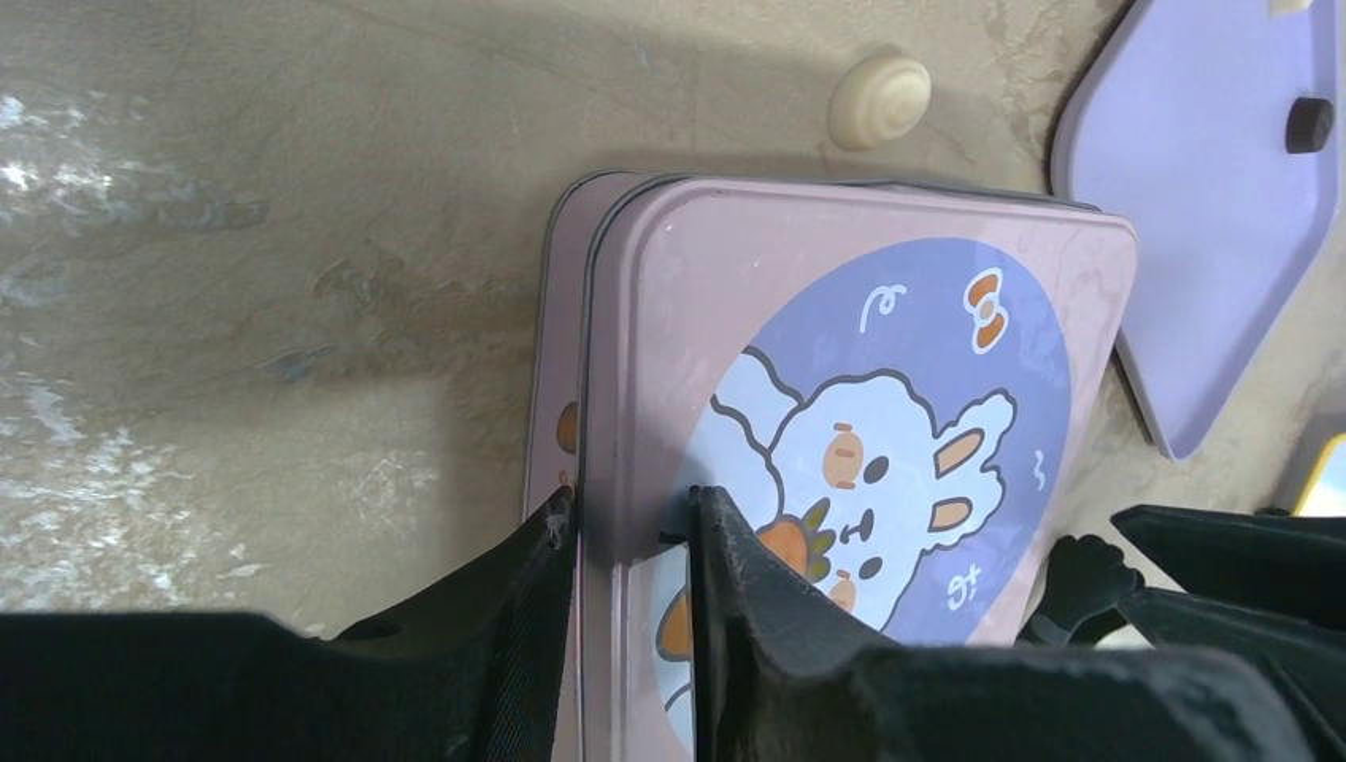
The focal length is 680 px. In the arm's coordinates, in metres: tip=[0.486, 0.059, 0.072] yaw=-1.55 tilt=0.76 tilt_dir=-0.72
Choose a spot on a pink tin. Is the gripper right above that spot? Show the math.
Pink tin: pixel (824, 348)
Spot straight below the gripper: (647, 503)
Error right in the image: about 0.045 m
Error up in the image: about 0.029 m
Image right, in the arm's axes = (cos(yaw), sin(yaw)) = (cos(-1.55), sin(-1.55)) = (0.021, -1.000)
Image up, in the arm's axes = (-sin(yaw), cos(yaw)) = (1.000, 0.021)
Move = error right * image right + error up * image up = 0.045 * (0.021, -1.000) + 0.029 * (1.000, 0.021) = (0.030, -0.044) m
Target = tip + move = (0.486, 0.059) + (0.030, -0.044) = (0.516, 0.015) m
Distance to move = sqrt(0.030^2 + (-0.044)^2) = 0.053 m
Lined up (within 0.02 m)? 0.053 >= 0.02, so no
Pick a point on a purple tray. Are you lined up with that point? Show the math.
Purple tray: pixel (1170, 154)
Spot straight below the gripper: (647, 503)
Error right in the image: about 0.333 m
Error up in the image: about 0.081 m
Image right, in the arm's axes = (cos(yaw), sin(yaw)) = (cos(-1.55), sin(-1.55)) = (0.021, -1.000)
Image up, in the arm's axes = (-sin(yaw), cos(yaw)) = (1.000, 0.021)
Move = error right * image right + error up * image up = 0.333 * (0.021, -1.000) + 0.081 * (1.000, 0.021) = (0.088, -0.331) m
Target = tip + move = (0.486, 0.059) + (0.088, -0.331) = (0.574, -0.272) m
Distance to move = sqrt(0.088^2 + (-0.331)^2) = 0.342 m
Lined up (within 0.02 m)? 0.342 >= 0.02, so no
